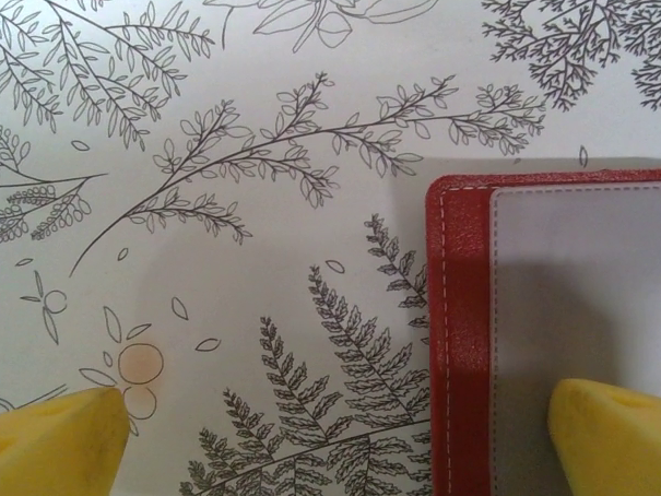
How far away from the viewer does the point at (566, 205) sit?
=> about 3.8 inches
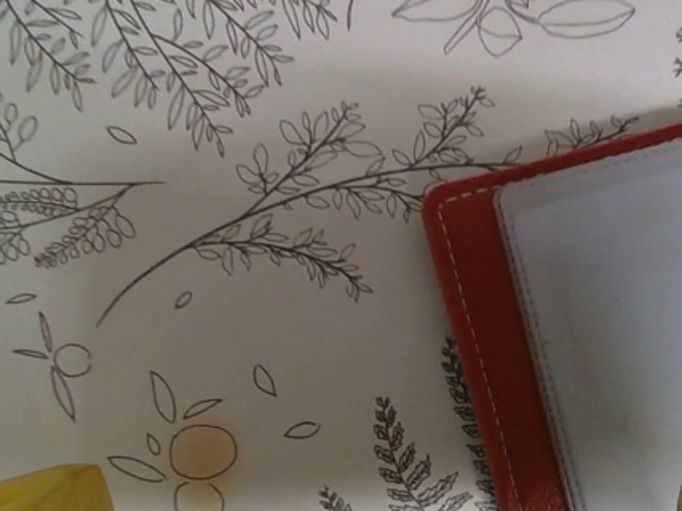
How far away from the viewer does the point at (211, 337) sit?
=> about 4.9 inches
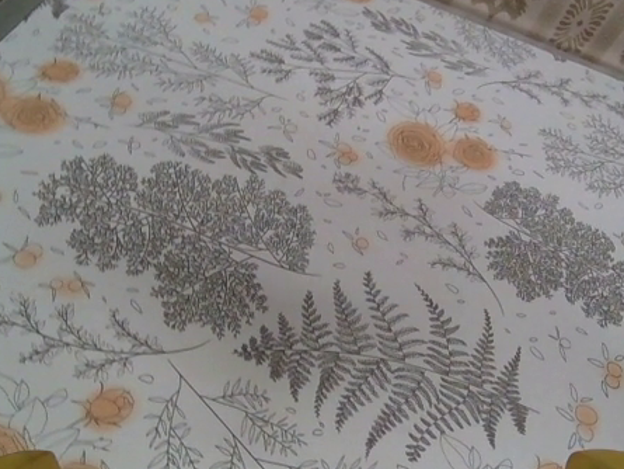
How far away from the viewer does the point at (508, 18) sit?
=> about 19.3 inches
